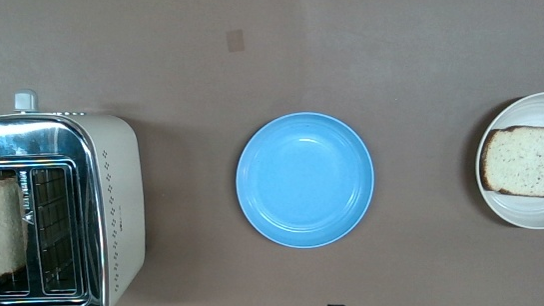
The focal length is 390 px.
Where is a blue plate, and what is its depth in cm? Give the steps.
Position in the image: (305, 167)
Opposite edges: (237, 180), (373, 180)
Size in the image = 373 - 237 = 136 px
Physical size: about 19.9 cm
Depth = focal length * physical size / size in the image = 390 * 19.9 / 136 = 57.1 cm
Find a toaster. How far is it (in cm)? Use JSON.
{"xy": [72, 160], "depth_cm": 39.9}
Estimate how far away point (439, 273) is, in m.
0.601
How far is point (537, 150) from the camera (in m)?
0.554
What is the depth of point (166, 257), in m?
0.603
